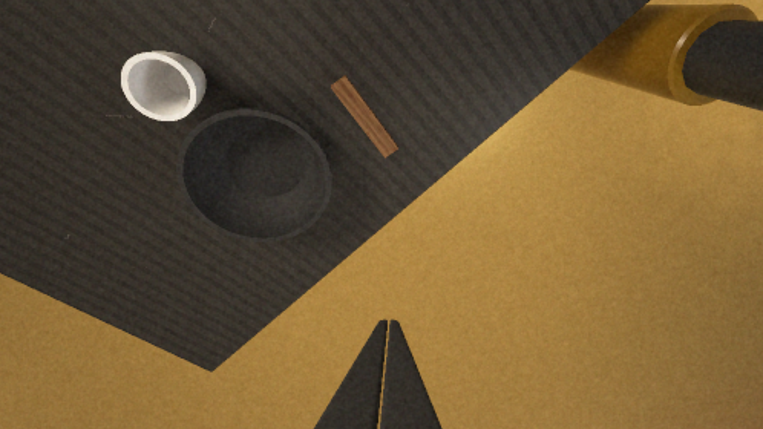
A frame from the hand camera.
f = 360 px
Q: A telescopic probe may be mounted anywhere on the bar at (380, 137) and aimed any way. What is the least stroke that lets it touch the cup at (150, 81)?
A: 0.097m.
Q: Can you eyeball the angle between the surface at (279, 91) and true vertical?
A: 90 deg.
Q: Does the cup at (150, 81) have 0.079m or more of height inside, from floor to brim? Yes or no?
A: No.
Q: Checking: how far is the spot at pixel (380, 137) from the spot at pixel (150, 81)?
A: 0.187m.
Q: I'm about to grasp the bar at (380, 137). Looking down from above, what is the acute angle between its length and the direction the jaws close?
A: 57 deg.
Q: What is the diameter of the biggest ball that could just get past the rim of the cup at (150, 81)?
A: 0.041m.
